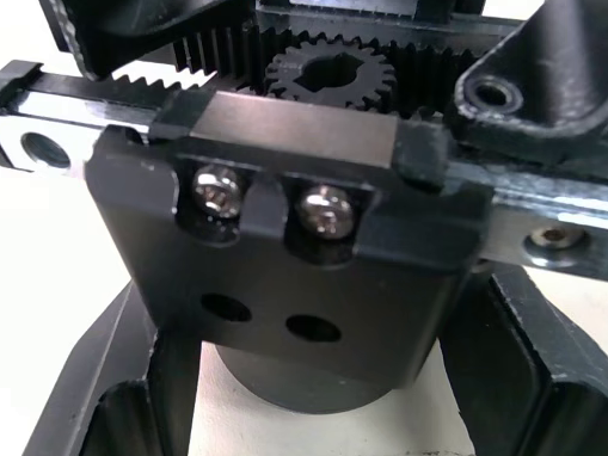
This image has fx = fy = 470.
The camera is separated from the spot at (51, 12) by sixty-two millimetres.
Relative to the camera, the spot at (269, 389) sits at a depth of eighty-five millimetres.
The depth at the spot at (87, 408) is fifty-six millimetres.
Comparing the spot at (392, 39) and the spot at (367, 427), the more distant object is the spot at (367, 427).
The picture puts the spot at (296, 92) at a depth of sixty-one millimetres.
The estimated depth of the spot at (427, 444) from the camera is ninety-four millimetres.
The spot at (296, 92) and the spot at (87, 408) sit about forty-seven millimetres from each other.
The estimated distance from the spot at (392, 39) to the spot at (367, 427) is seventy-three millimetres.
